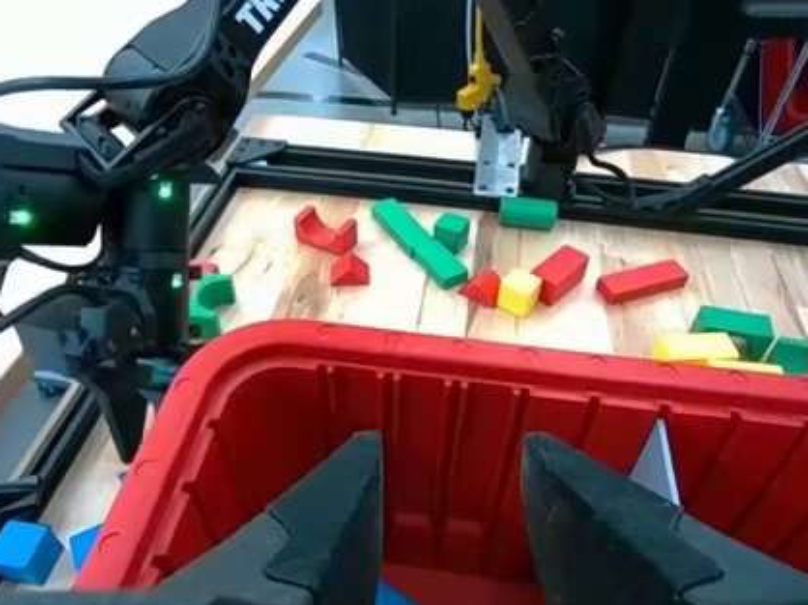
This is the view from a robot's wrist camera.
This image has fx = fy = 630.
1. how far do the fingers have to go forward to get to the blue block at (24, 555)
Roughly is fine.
0.23 meters
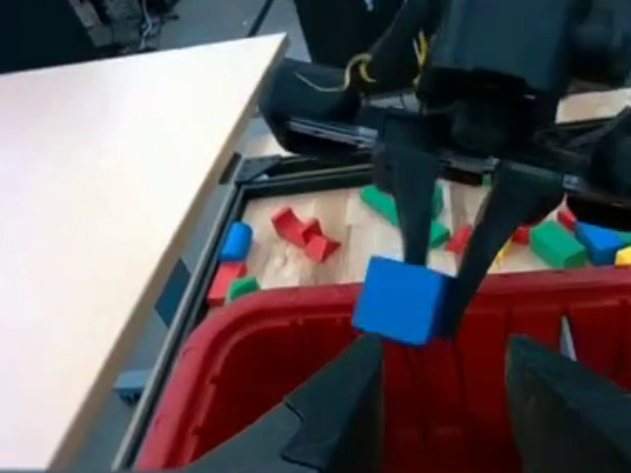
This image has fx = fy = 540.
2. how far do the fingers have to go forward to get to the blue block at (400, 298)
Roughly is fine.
0.10 meters
